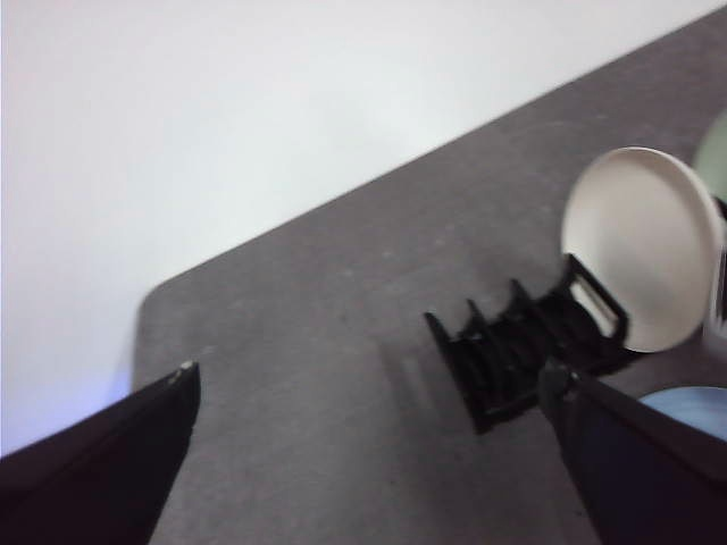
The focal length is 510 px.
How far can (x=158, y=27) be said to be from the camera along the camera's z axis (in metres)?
0.70

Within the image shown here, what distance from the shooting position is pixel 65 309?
0.92 m

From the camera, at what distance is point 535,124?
86.1cm

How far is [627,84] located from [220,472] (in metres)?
0.84

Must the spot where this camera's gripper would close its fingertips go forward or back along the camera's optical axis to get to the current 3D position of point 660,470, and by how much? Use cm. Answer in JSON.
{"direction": "back", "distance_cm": 4.5}

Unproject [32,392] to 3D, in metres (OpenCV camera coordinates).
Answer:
(-0.644, 0.226, 0.982)

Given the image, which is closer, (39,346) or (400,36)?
(400,36)

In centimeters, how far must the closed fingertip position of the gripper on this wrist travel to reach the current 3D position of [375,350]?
54.3

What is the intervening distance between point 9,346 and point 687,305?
3.397 feet

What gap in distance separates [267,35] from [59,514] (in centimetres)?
76.8

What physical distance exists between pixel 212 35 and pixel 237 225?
31.3 centimetres

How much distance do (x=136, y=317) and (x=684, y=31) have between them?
109.4 centimetres

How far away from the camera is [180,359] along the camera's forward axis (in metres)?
0.79

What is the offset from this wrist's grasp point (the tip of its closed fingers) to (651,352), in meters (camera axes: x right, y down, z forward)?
(0.268, 0.049, 0.365)

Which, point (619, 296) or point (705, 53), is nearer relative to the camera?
point (619, 296)

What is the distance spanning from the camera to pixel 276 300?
31.55 inches

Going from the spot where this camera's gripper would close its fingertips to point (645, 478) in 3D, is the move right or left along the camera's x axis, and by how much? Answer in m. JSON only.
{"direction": "right", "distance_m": 0.049}

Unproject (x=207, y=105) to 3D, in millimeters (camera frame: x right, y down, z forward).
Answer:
(-247, -253, 777)

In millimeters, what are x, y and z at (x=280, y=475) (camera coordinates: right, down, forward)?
(-107, 234, 600)

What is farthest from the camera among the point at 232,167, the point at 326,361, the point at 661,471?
the point at 232,167

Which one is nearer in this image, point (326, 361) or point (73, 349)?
point (326, 361)

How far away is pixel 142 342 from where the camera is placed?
849 mm

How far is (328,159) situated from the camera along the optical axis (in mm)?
885

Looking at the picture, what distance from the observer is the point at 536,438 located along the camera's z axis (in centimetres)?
52.7

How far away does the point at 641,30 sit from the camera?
0.88 m

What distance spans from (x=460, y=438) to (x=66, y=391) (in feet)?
2.71

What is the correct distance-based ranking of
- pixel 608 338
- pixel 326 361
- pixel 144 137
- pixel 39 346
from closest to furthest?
pixel 608 338, pixel 326 361, pixel 144 137, pixel 39 346
